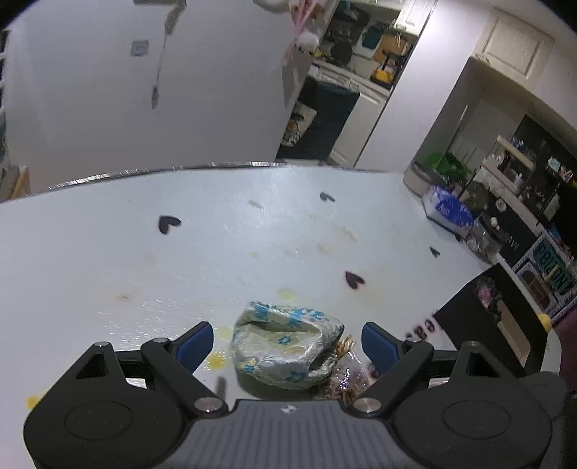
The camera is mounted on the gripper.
point <193, 121> camera depth: 85 cm
farther from camera (the blue tissue pack at <447, 211> vs the white table at <180, 260>): the blue tissue pack
estimated 3D distance, the black board at <487, 325> to the white table at <180, 260>: 37 cm
point-to-point distance the blue tissue pack at <447, 211>–point <193, 121>: 88 cm
the black board at <487, 325> camera distance: 26 cm
point <278, 202> vs point <361, 37> closest: point <278, 202>
range to point <347, 374>: 23 cm
point <298, 51> to point <391, 182> straight line: 67 cm
